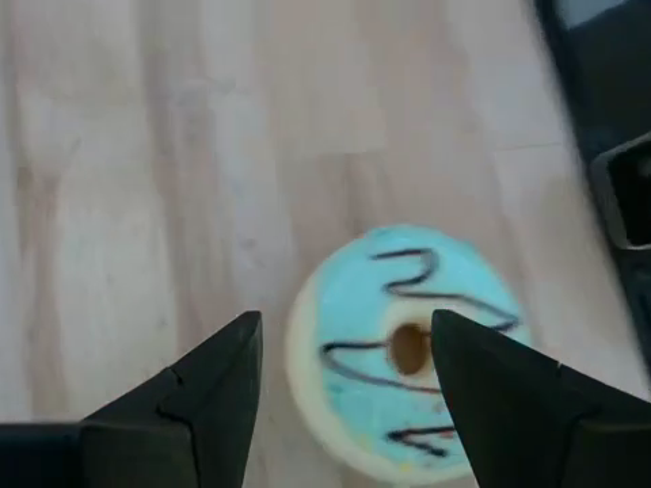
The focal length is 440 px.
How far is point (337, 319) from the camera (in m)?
0.13
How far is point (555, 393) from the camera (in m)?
0.06
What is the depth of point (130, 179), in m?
0.15
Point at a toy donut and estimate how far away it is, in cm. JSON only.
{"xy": [408, 355], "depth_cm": 13.5}
